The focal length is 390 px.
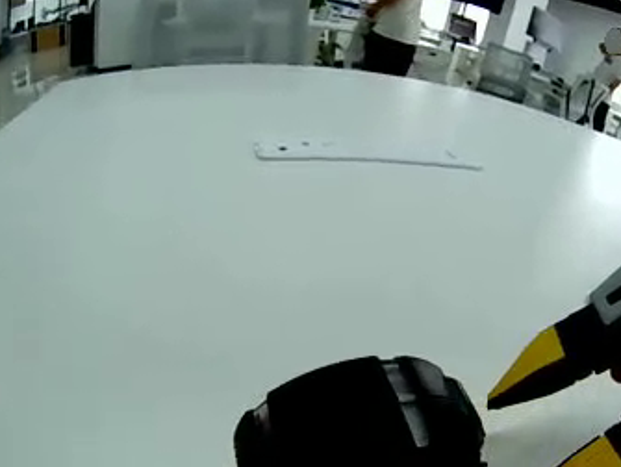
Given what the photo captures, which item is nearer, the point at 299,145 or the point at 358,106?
the point at 299,145

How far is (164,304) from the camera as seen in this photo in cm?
23.4

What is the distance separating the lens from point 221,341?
8.47 inches

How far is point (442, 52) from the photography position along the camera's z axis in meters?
3.84

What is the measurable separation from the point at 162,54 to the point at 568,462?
1149 mm

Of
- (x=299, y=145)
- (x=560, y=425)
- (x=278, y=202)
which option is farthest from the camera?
(x=299, y=145)

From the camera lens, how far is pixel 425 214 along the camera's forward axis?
1.187ft

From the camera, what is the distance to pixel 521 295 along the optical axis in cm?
27.6

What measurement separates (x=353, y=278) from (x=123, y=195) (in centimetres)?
22.7

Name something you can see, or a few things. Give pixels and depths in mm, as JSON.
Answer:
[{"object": "case", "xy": [356, 462], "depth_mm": 95}]

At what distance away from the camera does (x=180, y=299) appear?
0.24m

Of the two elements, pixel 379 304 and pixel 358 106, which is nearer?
pixel 379 304

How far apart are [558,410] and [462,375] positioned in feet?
0.23

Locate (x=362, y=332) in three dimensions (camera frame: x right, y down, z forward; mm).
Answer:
(31, 60, 231)

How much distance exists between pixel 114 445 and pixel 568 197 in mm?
586

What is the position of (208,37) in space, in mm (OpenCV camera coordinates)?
(-294, -541, 968)

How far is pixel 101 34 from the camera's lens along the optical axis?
464.4cm

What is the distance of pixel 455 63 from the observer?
13.071 ft
